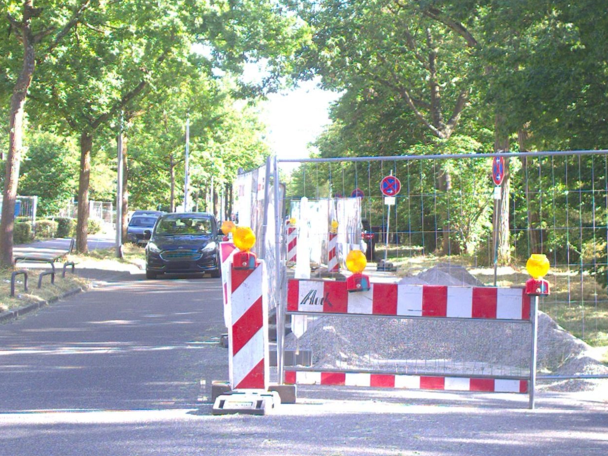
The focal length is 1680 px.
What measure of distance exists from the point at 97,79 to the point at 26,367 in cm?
2342

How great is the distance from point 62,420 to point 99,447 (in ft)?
5.46

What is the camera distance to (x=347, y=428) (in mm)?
12323

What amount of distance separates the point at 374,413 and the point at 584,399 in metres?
2.31

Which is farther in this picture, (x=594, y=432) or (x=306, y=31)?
(x=306, y=31)

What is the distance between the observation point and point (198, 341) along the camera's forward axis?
67.7 feet

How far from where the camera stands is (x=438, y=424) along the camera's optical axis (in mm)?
12657

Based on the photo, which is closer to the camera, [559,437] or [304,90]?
[559,437]

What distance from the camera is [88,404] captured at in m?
14.0

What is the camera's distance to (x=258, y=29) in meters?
47.8

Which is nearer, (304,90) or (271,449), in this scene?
(271,449)

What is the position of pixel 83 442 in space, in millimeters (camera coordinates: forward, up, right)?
(11575, -1467, -1525)

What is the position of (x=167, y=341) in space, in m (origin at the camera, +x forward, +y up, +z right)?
(20.90, -1.41, -1.71)

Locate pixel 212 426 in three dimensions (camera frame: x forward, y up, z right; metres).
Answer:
(12.41, -1.46, -0.67)

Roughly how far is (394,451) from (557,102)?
17.0 metres

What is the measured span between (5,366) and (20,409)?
4025 mm

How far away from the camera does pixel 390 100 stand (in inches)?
2616

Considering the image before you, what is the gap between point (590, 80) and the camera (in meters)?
26.0

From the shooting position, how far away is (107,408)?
13.6 m

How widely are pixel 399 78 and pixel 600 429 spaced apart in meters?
43.5

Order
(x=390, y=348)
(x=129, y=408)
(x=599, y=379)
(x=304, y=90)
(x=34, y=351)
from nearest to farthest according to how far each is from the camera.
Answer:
(x=129, y=408)
(x=599, y=379)
(x=390, y=348)
(x=34, y=351)
(x=304, y=90)

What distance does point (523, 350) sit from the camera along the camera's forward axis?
59.4 feet

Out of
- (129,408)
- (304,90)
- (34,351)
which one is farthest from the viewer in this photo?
(304,90)
